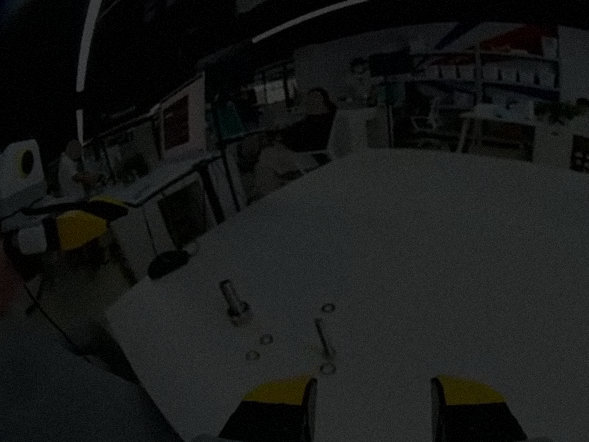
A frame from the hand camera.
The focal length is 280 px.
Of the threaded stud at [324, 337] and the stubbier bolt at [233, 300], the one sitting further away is the stubbier bolt.
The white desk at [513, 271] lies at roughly 31.6 centimeters from the camera.
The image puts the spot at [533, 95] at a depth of 299.1 centimeters.
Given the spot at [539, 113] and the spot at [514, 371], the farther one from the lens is the spot at [539, 113].
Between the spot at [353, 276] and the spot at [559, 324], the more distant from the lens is the spot at [353, 276].
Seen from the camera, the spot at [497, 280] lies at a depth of 31.2 centimeters.
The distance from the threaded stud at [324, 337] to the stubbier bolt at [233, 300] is 14.9 centimeters.
